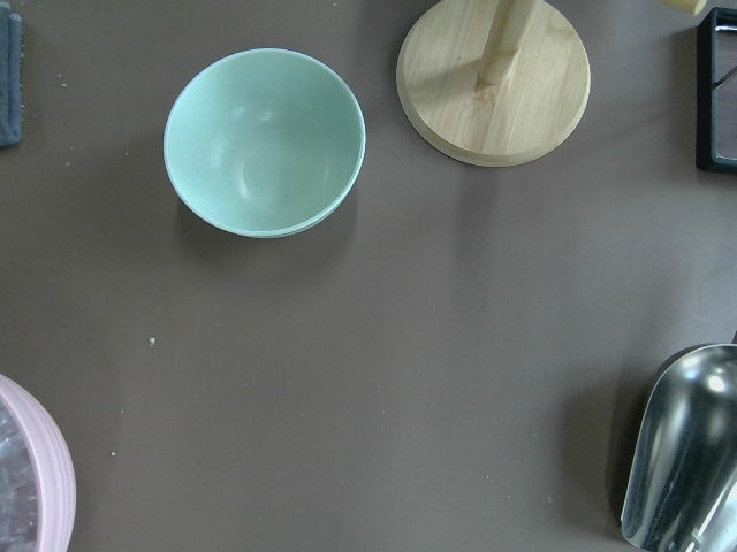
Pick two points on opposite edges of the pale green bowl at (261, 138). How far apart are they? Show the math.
Physical span ≈ 13.3 cm
Edges: (164, 143), (365, 143)
Span in pixels = 365 − 164 = 201 px
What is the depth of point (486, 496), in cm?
36.1
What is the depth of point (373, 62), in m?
0.428
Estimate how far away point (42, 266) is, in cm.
39.7
